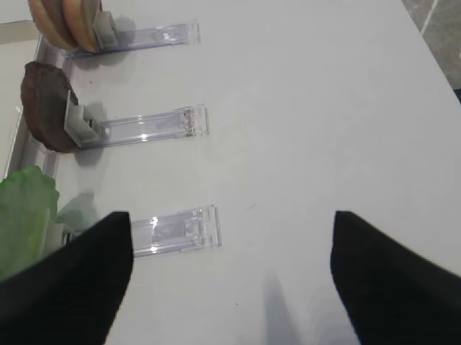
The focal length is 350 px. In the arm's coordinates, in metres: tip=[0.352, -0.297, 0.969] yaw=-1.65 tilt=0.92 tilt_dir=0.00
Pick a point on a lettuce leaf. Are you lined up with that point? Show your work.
Lettuce leaf: at (25, 216)
Going straight down, the gripper lands at: (253, 310)
Offset right in the picture ≈ -0.157 m
Offset up in the picture ≈ 0.053 m
Picture right, in the arm's axes = (cos(yaw), sin(yaw)) = (cos(-1.65), sin(-1.65)) = (-0.079, -0.997)
Picture up, in the arm's axes = (-sin(yaw), cos(yaw)) = (0.997, -0.079)
Move = offset right * picture right + offset up * picture up = -0.157 * (-0.079, -0.997) + 0.053 * (0.997, -0.079) = (0.065, 0.152) m
Target = tip + move = (0.352, -0.297) + (0.065, 0.152) = (0.417, -0.145) m
Distance to move = sqrt(0.065^2 + 0.152^2) = 0.165 m
Lined up (within 0.02 m)? 0.165 >= 0.02, so no
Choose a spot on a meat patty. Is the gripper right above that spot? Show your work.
Meat patty: at (45, 108)
Going straight down, the gripper lands at: (253, 310)
Offset right in the picture ≈ -0.167 m
Offset up in the picture ≈ 0.150 m
Picture right, in the arm's axes = (cos(yaw), sin(yaw)) = (cos(-1.65), sin(-1.65)) = (-0.079, -0.997)
Picture up, in the arm's axes = (-sin(yaw), cos(yaw)) = (0.997, -0.079)
Move = offset right * picture right + offset up * picture up = -0.167 * (-0.079, -0.997) + 0.150 * (0.997, -0.079) = (0.163, 0.155) m
Target = tip + move = (0.352, -0.297) + (0.163, 0.155) = (0.515, -0.142) m
Distance to move = sqrt(0.163^2 + 0.155^2) = 0.225 m
Lined up (within 0.02 m)? 0.225 >= 0.02, so no
